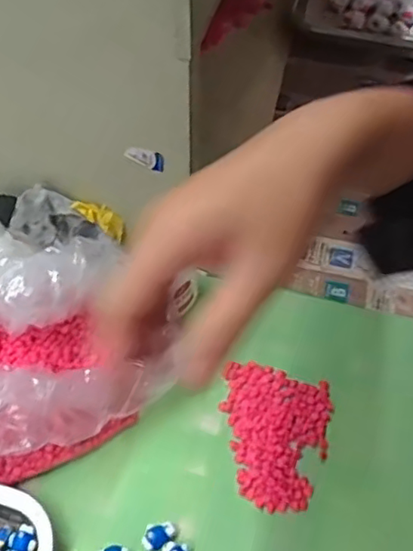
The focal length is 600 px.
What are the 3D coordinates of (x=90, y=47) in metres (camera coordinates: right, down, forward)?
(-0.073, -0.144, 0.364)

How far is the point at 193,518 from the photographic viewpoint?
1.337ft

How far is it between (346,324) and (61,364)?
0.727ft

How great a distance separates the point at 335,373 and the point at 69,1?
12.45 inches

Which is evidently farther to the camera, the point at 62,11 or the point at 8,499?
the point at 8,499

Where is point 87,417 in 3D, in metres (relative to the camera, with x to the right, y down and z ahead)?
(-0.078, 0.091, 0.391)

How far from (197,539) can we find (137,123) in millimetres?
279

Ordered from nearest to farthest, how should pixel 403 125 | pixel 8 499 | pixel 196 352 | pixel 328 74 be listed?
pixel 196 352
pixel 403 125
pixel 8 499
pixel 328 74

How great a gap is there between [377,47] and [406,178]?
13.92 inches

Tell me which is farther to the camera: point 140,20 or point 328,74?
point 328,74

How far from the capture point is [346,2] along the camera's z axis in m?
0.65

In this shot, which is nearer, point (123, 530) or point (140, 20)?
point (140, 20)

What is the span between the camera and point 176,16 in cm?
32.2

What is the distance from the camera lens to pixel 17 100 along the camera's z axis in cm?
41.6

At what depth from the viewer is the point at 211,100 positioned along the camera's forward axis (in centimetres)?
60.0

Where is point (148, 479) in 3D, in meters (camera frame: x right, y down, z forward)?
(-0.041, 0.141, 0.425)

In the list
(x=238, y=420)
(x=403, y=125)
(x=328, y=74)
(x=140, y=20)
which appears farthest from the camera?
(x=328, y=74)

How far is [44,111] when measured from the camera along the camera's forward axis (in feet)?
1.37

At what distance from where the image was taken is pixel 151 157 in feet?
1.39

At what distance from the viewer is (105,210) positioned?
488 millimetres

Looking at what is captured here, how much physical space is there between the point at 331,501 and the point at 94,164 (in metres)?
0.29

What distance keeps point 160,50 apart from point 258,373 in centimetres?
24.4

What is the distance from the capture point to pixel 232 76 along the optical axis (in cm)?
61.3
